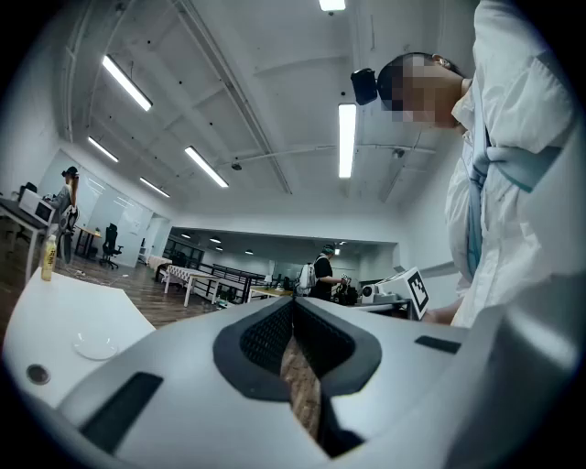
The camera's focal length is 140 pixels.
> Please tell me the depth of the point at (351, 211) as seen from the camera.
Roughly 311 centimetres.
> The point at (406, 227) and the point at (185, 204): which is further from the camera?
The point at (185, 204).
> Estimate how far from the lens the point at (350, 262) is.
Roughly 511 centimetres.
> Checking: how far is the point at (229, 250) from my camera right now?
Roughly 511 centimetres.
> What's the camera's distance to the point at (222, 182)?
Roughly 271 centimetres.
> From this vantage point, how far off is the point at (189, 130)?
Roughly 227 centimetres.
> How much distance lies between the point at (189, 130) and the point at (185, 204), point to point?
Roughly 385 centimetres.
> Could you work out the distance between the point at (351, 211) and the point at (222, 182)?
Roughly 297 centimetres.
